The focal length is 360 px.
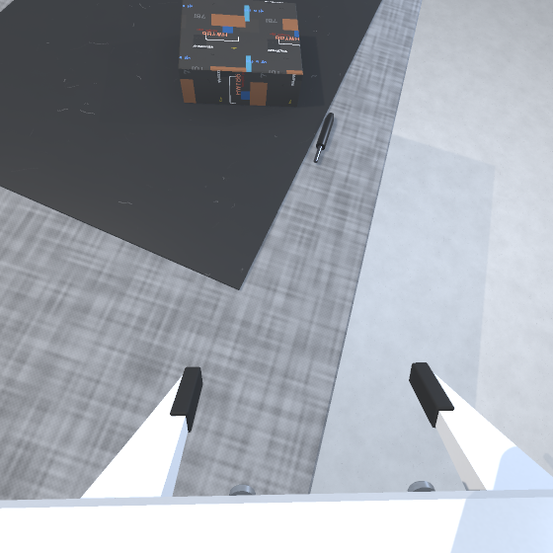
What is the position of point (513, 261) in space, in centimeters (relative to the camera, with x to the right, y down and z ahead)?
(82.1, -5.3, 124.1)

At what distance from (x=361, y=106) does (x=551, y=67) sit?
6.169 feet

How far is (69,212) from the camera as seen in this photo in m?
0.282

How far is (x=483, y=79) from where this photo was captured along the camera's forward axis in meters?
1.548

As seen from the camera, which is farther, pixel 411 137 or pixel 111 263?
pixel 411 137

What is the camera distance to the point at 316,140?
0.335 m

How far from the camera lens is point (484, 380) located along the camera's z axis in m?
1.083

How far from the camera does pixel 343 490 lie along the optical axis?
0.942 meters

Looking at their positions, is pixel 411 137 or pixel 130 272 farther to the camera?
pixel 411 137

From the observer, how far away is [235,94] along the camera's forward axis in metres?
0.325

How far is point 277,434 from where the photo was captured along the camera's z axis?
0.798ft

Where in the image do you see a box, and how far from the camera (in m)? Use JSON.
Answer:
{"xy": [240, 52], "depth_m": 0.310}

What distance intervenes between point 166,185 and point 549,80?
1.994 m

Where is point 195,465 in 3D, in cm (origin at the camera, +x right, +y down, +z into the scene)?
(-5.3, 12.2, 23.2)

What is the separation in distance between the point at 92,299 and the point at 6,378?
0.072m

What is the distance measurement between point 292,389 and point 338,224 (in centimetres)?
14.0

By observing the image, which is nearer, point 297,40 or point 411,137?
point 297,40

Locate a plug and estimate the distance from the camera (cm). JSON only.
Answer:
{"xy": [324, 135], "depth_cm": 32.6}

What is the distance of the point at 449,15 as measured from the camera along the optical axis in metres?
1.680
